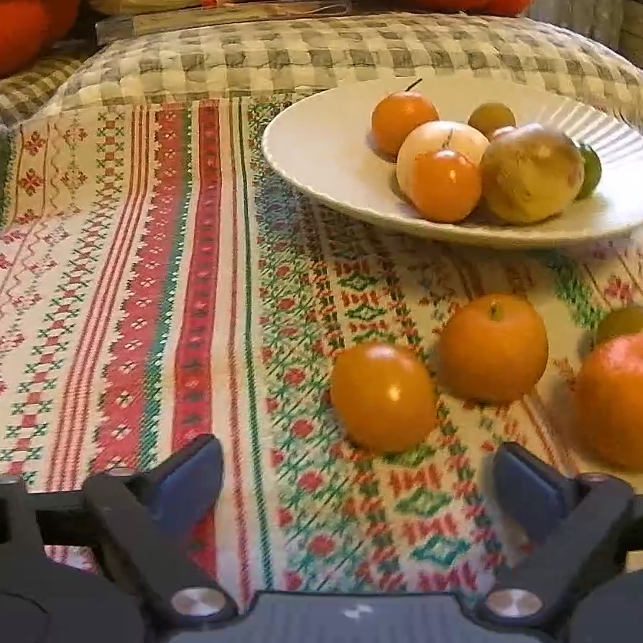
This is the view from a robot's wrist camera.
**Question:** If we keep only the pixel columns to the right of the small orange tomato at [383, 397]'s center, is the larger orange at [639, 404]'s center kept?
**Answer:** Yes

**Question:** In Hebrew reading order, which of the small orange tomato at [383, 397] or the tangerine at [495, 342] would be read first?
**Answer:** The tangerine

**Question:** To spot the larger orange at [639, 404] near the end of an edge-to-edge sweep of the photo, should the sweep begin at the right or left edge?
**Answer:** Left

